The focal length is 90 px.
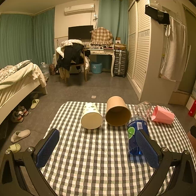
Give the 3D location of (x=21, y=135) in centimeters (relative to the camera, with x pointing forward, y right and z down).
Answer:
(71.2, -86.2, 41.0)

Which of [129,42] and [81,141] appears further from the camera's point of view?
[129,42]

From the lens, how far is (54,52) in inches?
104.33

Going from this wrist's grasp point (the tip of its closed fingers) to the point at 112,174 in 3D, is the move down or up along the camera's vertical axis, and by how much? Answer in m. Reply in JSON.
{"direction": "down", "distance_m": 0.147}

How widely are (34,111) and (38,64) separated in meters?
2.690

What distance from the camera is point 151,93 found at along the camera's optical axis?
1.290 metres

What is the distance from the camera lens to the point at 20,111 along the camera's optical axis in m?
0.928

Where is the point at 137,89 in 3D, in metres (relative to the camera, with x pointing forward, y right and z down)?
(1.568, 0.704, -0.157)

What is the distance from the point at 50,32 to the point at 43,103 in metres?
2.611

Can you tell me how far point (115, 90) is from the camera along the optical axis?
1.736 m

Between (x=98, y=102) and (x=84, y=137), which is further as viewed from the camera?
(x=98, y=102)

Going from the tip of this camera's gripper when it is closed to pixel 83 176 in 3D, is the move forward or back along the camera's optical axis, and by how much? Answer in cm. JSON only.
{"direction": "forward", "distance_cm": 3.6}

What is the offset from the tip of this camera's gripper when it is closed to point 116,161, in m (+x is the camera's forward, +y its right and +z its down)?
(0.079, 0.054, 0.129)

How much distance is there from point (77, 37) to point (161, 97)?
2.602 meters

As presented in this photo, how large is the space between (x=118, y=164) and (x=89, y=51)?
6.718 feet

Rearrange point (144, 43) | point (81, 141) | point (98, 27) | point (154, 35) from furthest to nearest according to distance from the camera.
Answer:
point (98, 27) → point (144, 43) → point (154, 35) → point (81, 141)

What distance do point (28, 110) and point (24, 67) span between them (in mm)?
648

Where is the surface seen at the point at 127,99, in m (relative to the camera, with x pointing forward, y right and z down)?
(1.455, 0.485, 0.027)

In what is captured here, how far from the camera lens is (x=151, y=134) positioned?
0.918 ft

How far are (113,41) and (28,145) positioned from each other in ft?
9.412

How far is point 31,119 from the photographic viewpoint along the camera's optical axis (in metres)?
0.987

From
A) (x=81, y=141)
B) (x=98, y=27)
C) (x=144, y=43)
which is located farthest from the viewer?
(x=98, y=27)

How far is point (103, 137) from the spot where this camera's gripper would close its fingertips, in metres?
0.176

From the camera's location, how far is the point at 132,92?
168.1 cm

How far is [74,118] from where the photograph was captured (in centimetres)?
35.0

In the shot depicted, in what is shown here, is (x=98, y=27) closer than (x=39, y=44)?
Yes

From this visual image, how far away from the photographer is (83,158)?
8.32 inches
